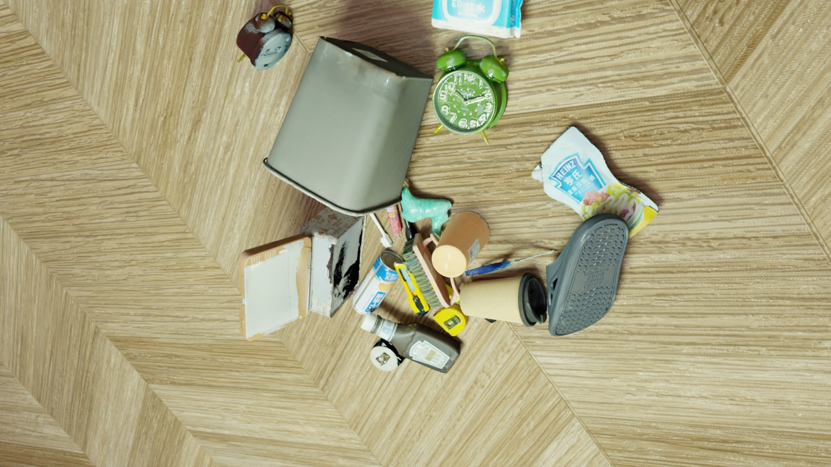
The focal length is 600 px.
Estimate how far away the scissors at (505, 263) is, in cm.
100.3
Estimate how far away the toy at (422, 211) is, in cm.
105.1
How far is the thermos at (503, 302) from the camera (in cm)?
104.8
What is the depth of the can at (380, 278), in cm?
114.8
